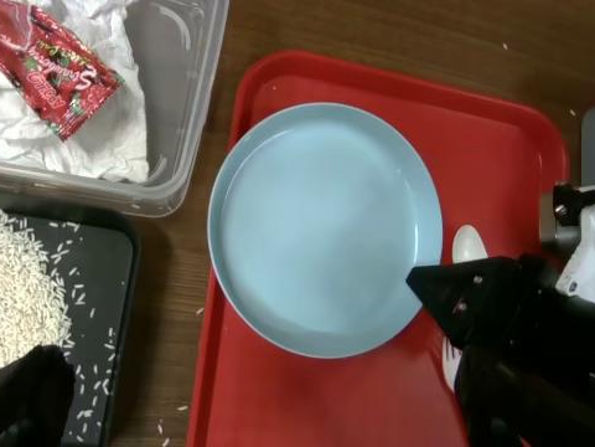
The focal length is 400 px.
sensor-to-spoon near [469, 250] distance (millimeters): 327
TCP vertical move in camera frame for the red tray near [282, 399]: down
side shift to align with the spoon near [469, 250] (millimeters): 167 right
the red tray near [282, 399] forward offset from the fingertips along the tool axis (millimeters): 140
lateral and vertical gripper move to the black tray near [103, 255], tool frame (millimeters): 115 left; 73 down
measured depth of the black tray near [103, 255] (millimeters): 286
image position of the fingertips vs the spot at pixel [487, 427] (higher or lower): higher
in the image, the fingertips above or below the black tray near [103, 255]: below
